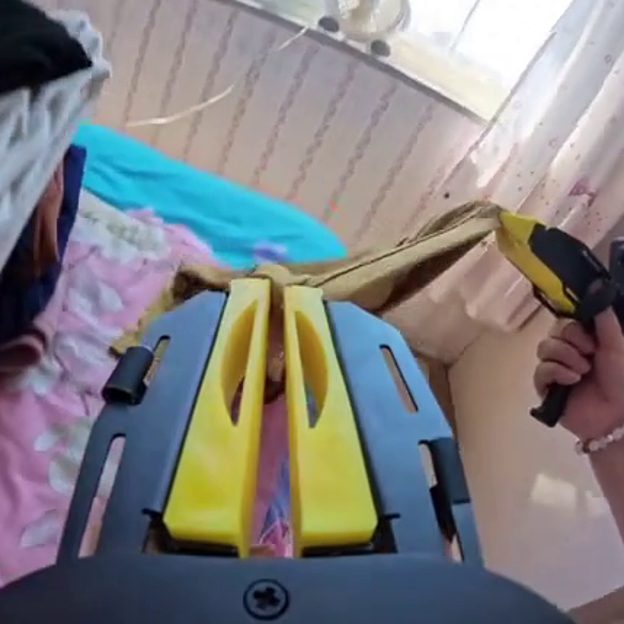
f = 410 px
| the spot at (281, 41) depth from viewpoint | 117.1 centimetres |
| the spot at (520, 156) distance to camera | 115.9 centimetres |
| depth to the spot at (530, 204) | 125.6 centimetres |
